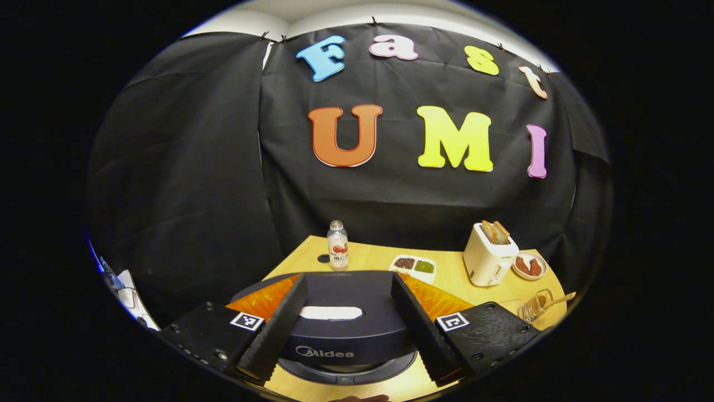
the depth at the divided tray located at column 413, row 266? Approx. 57.1 centimeters
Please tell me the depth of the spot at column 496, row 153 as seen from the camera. Approx. 57.1 centimeters
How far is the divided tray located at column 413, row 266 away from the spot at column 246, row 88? Approx. 114.4 centimeters
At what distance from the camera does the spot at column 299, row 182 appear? Approx. 78.1 centimeters
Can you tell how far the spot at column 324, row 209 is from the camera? Approx. 80.5 centimeters
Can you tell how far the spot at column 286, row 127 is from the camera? Approx. 71.6 centimeters
